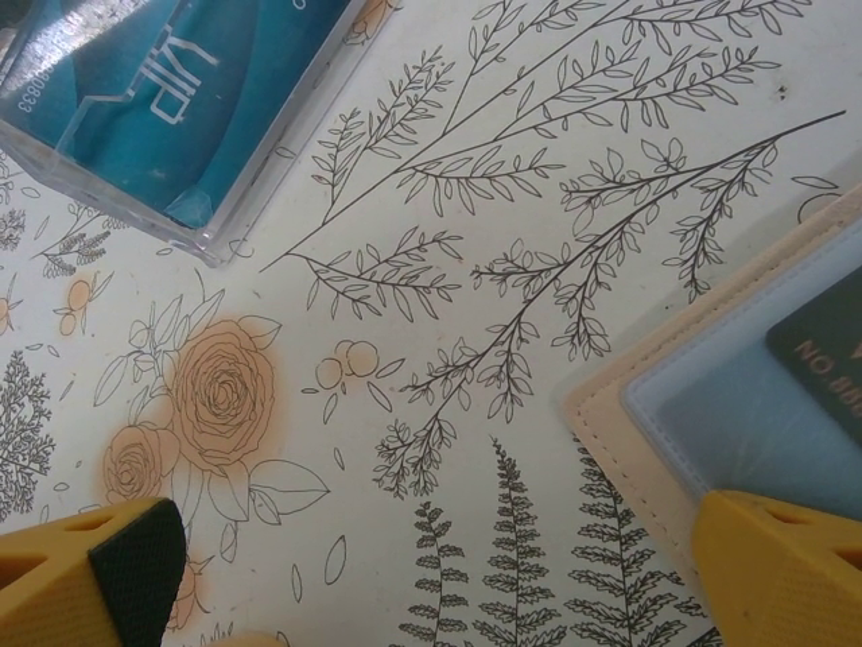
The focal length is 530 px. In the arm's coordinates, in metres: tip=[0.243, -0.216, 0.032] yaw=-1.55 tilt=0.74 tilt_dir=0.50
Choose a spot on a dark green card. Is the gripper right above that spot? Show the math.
Dark green card: pixel (824, 353)
Spot straight below the gripper: (484, 501)
Offset right in the image ≈ 0.066 m
Offset up in the image ≈ 0.028 m
Image right, in the arm's axes = (cos(yaw), sin(yaw)) = (cos(-1.55), sin(-1.55)) = (0.021, -1.000)
Image up, in the arm's axes = (-sin(yaw), cos(yaw)) = (1.000, 0.021)
Move = offset right * image right + offset up * image up = 0.066 * (0.021, -1.000) + 0.028 * (1.000, 0.021) = (0.029, -0.065) m
Target = tip + move = (0.243, -0.216) + (0.029, -0.065) = (0.272, -0.281) m
Length of the move = sqrt(0.029^2 + (-0.065)^2) = 0.071 m
Lined up (within 0.02 m)? 0.071 >= 0.02, so no
